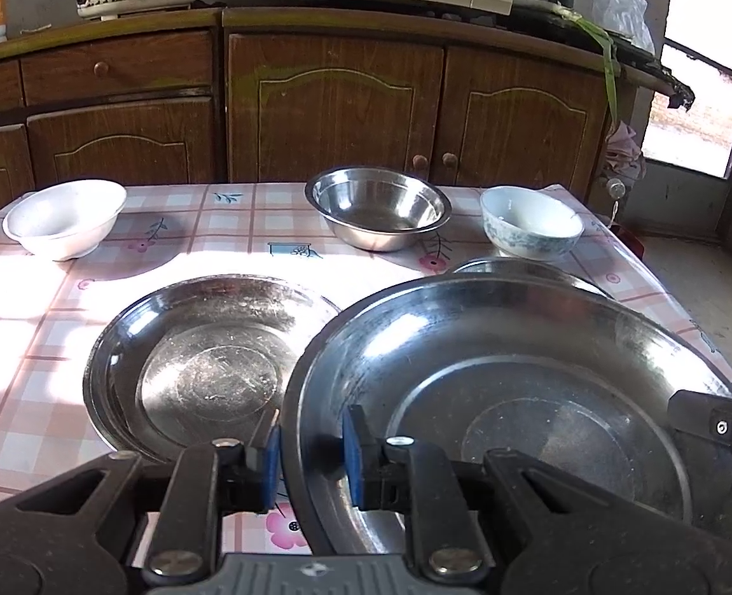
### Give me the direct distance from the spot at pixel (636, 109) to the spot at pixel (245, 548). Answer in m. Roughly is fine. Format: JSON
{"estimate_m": 1.70}

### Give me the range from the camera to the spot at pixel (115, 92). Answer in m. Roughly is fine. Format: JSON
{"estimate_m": 0.70}

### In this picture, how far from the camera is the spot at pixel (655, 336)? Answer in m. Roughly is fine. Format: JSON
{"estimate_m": 0.21}

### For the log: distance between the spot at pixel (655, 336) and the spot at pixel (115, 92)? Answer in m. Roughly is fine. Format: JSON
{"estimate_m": 0.85}

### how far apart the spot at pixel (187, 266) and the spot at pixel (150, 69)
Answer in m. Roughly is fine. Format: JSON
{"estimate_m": 0.46}

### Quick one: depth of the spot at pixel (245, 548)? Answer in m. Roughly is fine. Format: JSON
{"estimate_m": 0.25}

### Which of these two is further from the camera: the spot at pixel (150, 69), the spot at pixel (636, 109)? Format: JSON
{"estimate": "spot at pixel (636, 109)"}

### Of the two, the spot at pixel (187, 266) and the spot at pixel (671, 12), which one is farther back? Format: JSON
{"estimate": "spot at pixel (671, 12)"}

